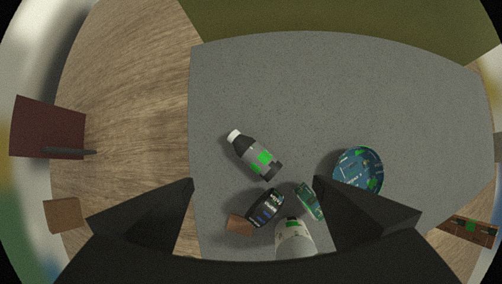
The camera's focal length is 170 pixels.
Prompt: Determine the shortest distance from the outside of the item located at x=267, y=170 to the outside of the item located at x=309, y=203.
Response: ~2 inches

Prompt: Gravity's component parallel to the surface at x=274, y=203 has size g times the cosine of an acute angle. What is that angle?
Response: ~52°

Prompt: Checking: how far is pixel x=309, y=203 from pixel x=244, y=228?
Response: ~7 inches

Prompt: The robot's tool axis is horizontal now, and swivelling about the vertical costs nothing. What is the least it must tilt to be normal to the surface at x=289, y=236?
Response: ~0°

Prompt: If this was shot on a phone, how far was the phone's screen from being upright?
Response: ~81°

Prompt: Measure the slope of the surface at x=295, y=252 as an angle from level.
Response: ~60°

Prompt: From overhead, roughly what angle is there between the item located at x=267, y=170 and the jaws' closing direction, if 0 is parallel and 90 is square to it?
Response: ~43°

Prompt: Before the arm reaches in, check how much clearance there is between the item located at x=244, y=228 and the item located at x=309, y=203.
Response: ~4 inches

